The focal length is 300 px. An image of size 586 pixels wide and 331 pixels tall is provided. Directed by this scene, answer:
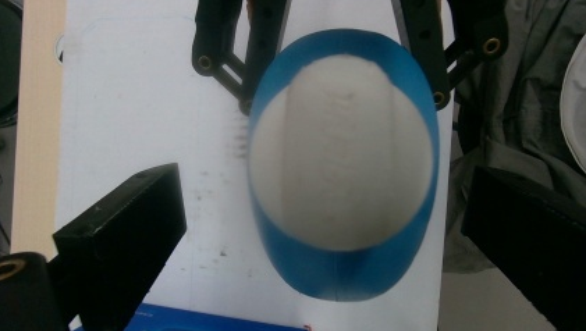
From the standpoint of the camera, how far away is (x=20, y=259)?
2.61 inches

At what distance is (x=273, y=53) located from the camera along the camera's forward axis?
0.090 m

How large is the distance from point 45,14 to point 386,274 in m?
0.581

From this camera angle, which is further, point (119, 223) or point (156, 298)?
point (156, 298)

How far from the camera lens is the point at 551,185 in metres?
0.391

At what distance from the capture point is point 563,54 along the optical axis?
1.293ft

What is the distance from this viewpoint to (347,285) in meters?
0.087

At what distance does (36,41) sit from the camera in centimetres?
44.1

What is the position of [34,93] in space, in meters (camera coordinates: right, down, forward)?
(-0.382, -0.106, 0.442)

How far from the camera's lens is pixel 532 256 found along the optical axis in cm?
8.3

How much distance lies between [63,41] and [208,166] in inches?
10.66

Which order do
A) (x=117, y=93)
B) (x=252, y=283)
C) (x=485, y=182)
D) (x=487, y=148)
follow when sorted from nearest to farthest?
1. (x=485, y=182)
2. (x=252, y=283)
3. (x=117, y=93)
4. (x=487, y=148)

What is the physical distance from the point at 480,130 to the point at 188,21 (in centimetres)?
45.4

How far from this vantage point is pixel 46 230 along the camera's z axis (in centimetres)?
43.4

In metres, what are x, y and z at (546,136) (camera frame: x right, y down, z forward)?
(0.345, -0.039, 0.409)

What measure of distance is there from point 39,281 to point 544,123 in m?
0.535

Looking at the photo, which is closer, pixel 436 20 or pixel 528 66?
pixel 436 20
